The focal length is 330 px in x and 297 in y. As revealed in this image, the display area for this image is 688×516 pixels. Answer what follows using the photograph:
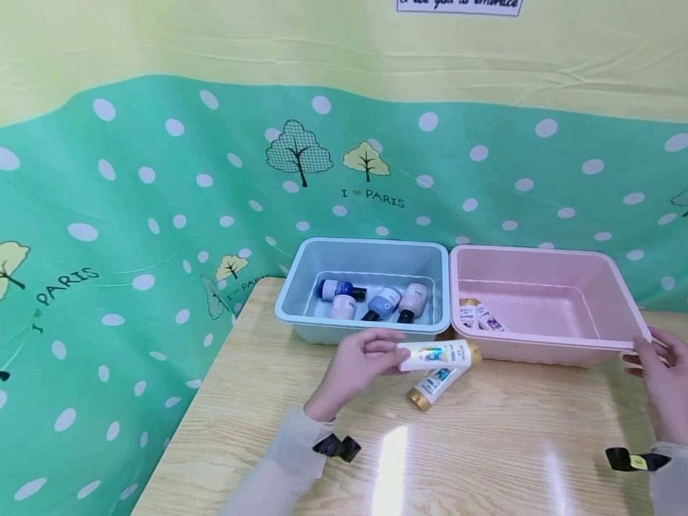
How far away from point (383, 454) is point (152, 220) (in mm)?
520

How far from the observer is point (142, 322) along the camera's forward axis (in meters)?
0.534

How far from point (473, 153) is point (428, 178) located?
7.7 centimetres

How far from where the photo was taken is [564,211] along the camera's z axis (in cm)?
51.5

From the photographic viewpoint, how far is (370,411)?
1.860ft

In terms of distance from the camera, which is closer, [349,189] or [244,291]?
[349,189]

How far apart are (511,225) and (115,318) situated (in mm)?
646

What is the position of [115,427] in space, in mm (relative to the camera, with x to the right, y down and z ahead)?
(-324, 268, 513)

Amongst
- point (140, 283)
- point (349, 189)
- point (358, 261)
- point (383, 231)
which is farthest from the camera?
point (358, 261)

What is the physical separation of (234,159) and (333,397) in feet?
1.397

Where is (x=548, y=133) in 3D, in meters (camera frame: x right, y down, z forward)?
(0.273, -0.184, 0.421)

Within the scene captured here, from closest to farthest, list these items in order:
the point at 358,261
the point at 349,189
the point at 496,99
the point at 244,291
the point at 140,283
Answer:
the point at 496,99
the point at 140,283
the point at 349,189
the point at 358,261
the point at 244,291

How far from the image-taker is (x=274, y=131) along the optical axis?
0.509m

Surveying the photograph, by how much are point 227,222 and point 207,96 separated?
0.268m

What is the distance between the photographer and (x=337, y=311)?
67.1 centimetres

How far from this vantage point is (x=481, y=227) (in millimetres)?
586

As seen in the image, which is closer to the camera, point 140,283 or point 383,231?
point 140,283

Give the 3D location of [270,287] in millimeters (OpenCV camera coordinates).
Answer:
(-171, 78, 810)

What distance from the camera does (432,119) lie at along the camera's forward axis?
43.5 centimetres

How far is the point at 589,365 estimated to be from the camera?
1.846 feet

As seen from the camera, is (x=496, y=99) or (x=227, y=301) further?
(x=227, y=301)

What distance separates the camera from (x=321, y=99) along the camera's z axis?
469 mm

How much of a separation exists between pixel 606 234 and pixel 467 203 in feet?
0.830
